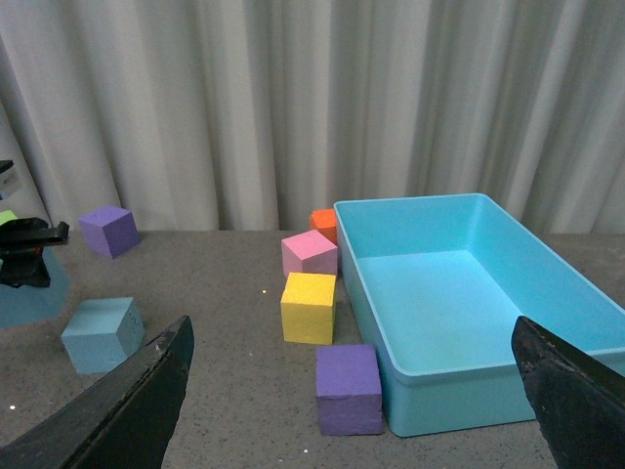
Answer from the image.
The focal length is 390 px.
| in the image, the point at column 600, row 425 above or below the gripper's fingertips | Below |
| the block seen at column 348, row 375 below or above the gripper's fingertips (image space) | Below |
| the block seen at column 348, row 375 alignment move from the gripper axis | Right: 0.024 metres / down: 0.217 metres |
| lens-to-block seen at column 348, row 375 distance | 0.356 metres |
